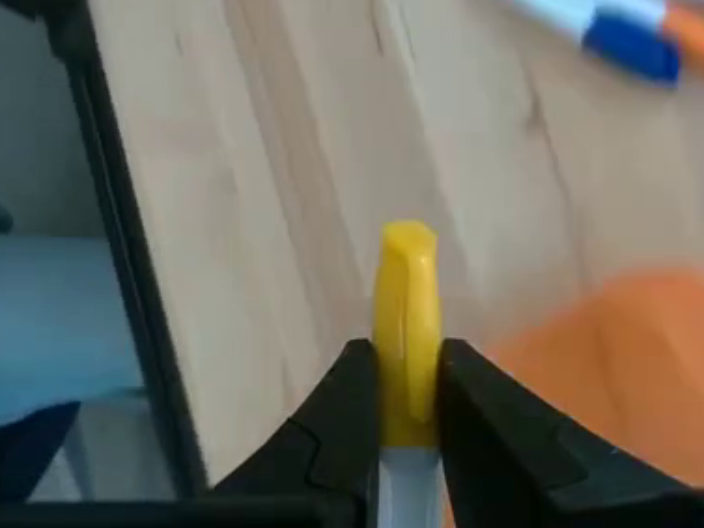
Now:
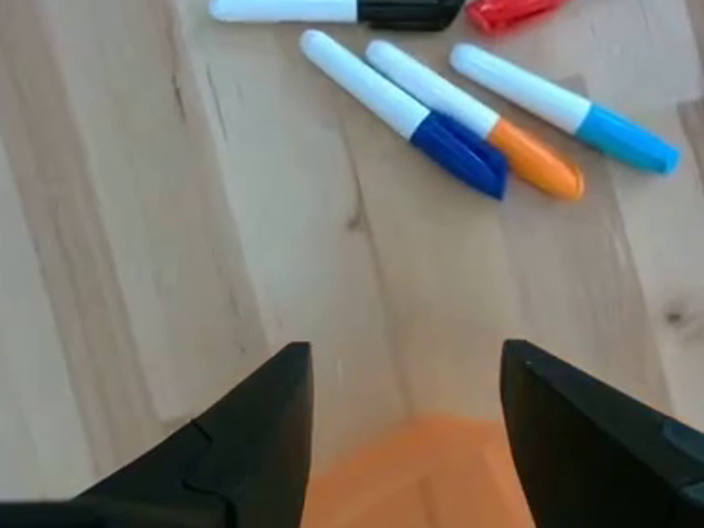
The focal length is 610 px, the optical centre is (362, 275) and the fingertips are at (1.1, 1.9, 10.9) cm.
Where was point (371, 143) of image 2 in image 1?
[545, 52]
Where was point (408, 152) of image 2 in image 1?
[582, 55]
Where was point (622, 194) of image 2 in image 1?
out of view
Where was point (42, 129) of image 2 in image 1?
[275, 75]
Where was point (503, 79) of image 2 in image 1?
out of view
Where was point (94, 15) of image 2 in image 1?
out of view
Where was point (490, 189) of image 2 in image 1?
[663, 75]
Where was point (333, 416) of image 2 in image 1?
[517, 297]
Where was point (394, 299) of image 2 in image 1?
[572, 187]
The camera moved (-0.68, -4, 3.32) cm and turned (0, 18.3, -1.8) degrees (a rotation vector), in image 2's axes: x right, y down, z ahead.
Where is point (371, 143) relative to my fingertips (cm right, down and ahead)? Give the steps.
In image 1: (545, 52)
Lens distortion: small
Without the rotation = (545, 52) rotated by (0, -18.3, 1.8) degrees = (352, 64)
Shift in y = 64 − 143 = -79 px
Pixels from centre = 64 − 275 = -211 px
Depth = (focal length × move down − pixels from centre × move ahead) ÷ shift = (610 × (-4) − (-211) × 3.32) ÷ (-79) = (-2440 − (-700.52)) ÷ (-79) = -1739.48 ÷ (-79) = 22.0 cm
Right of the camera = (x − centre x) × depth ÷ focal length = (371 − 362) × 22.0 ÷ 610 = 0.3 cm
Down from the camera = (y − centre y) × depth ÷ focal length = (143 − 275) × 22.0 ÷ 610 = -4.8 cm
Offset = (right, down, depth) − fingertips = (0.3, -4.8, 22.0) − (1.1, 1.9, 10.9) = (-0.8, -6.7, 11.1) cm
Is that point where the fingertips would close? no
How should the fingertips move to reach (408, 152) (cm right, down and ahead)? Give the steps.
In image 1: (582, 55)
Lens distortion: small
Without the rotation = (582, 55) rotated by (0, -18.3, 1.8) degrees = (385, 72)
Shift in y = 72 − 152 = -80 px
Pixels from centre = 72 − 275 = -203 px
Depth = (focal length × move down − pixels from centre × move ahead) ÷ shift = (610 × (-4) − (-203) × 3.32) ÷ (-80) = (-2440 − (-673.96)) ÷ (-80) = -1766.04 ÷ (-80) = 22.1 cm
Right of the camera = (x − centre x) × depth ÷ focal length = (408 − 362) × 22.1 ÷ 610 = 1.7 cm
Down from the camera = (y − centre y) × depth ÷ focal length = (152 − 275) × 22.1 ÷ 610 = -4.5 cm
Offset = (right, down, depth) − fingertips = (1.7, -4.5, 22.1) − (1.1, 1.9, 10.9) = (0.6, -6.4, 11.2) cm
Is that point where the fingertips would close? no
